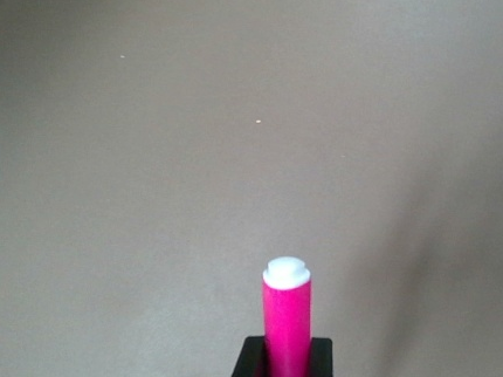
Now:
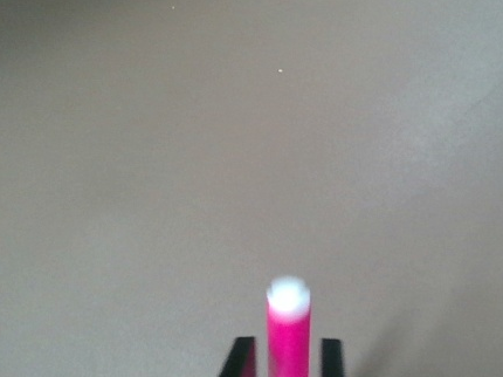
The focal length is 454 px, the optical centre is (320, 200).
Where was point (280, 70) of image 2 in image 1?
[257, 120]
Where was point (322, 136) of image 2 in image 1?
[316, 194]
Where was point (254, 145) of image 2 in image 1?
[252, 218]
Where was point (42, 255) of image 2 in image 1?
[92, 368]
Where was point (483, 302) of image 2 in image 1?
[487, 339]
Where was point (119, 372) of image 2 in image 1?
out of view
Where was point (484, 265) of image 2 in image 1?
[486, 303]
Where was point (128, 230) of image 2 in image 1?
[159, 330]
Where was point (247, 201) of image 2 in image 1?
[260, 281]
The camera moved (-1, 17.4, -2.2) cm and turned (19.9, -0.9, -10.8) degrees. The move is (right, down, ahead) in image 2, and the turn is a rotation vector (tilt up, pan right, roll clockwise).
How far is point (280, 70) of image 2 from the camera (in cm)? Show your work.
In image 1: (257, 120)
Lens distortion: small
Corrected for the turn = (257, 120) rotated by (-19.9, 0.9, 10.8) degrees = (266, 269)
Shift in y = 269 - 70 = 199 px
Pixels from centre = 269 - 200 = 69 px
Depth = (focal length × move down - pixels from centre × move ahead) / shift = (454 × 17.4 - 69 × (-2.2)) / 199 = (7899.6 - (-151.8)) / 199 = 8051.4 / 199 = 40.5 cm
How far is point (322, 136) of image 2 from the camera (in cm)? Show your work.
In image 1: (316, 194)
Lens distortion: small
Corrected for the turn = (316, 194) rotated by (-19.9, 0.9, 10.8) degrees = (309, 357)
Shift in y = 357 - 136 = 221 px
Pixels from centre = 357 - 200 = 157 px
Depth = (focal length × move down - pixels from centre × move ahead) / shift = (454 × 17.4 - 157 × (-2.2)) / 221 = (7899.6 - (-345.4)) / 221 = 8245 / 221 = 37.3 cm
